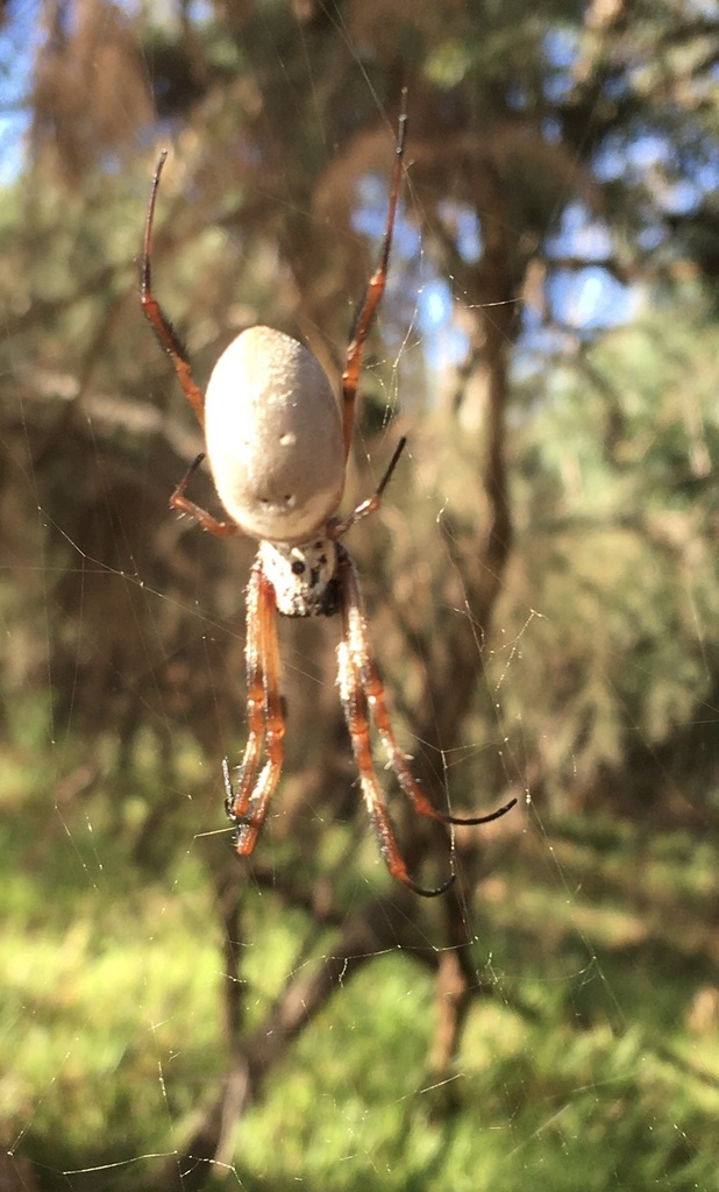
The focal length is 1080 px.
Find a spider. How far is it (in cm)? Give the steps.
Location: (296, 537)
Edges: (164, 155), (420, 894)
Apparent span = sqrt((420 - 164)^2 + (894 - 155)^2) = 782 px
Real span ≈ 6.8 cm
Distance from the camera = focal length * real span / apparent span = 1080 * 6.8 / 782 = 9.4 cm
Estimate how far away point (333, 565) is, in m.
0.107
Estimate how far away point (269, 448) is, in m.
0.086
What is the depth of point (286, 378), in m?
0.087
